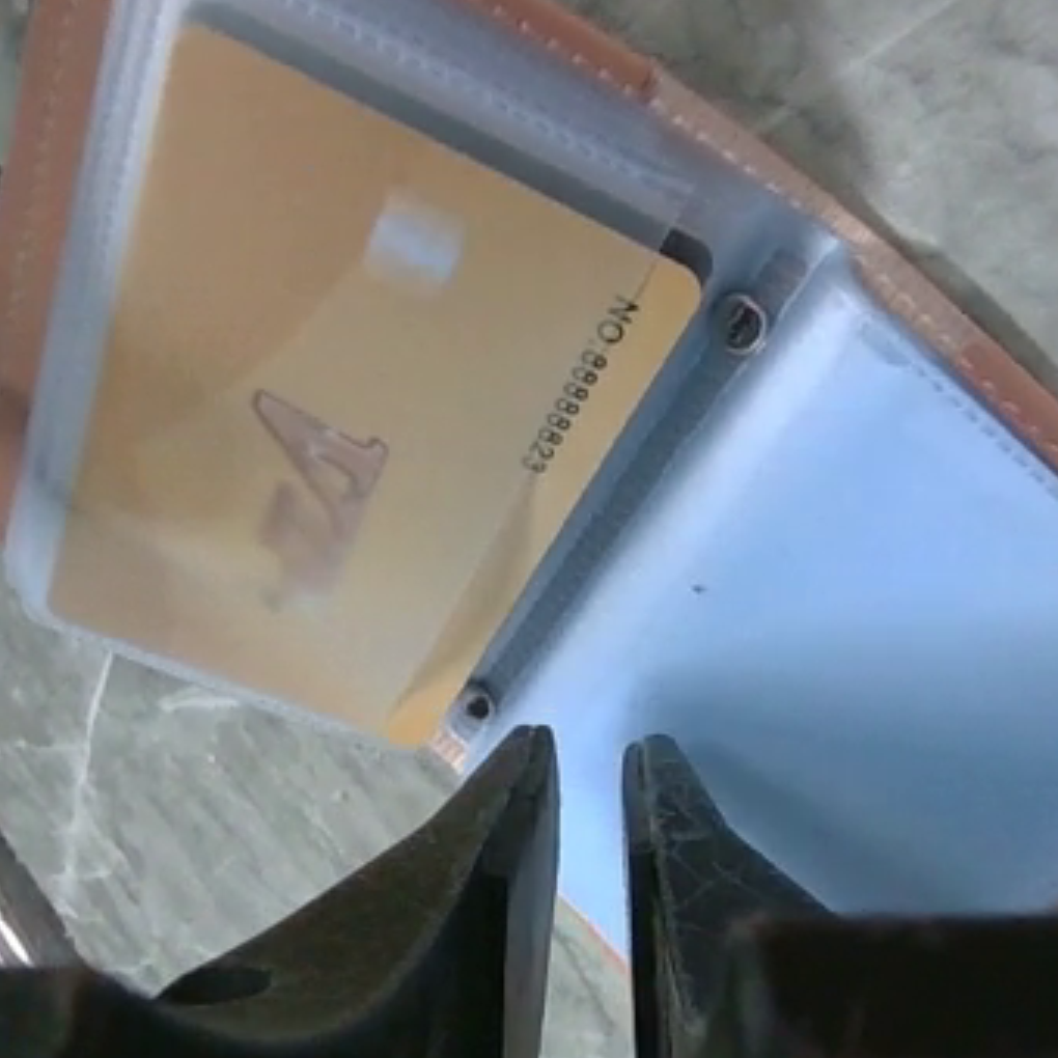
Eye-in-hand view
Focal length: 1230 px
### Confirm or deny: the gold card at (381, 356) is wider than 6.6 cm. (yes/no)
No

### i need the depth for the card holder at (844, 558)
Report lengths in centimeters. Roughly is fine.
~13 cm

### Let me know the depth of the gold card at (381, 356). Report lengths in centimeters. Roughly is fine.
~13 cm

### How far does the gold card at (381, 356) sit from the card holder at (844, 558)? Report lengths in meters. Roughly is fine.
~0.05 m

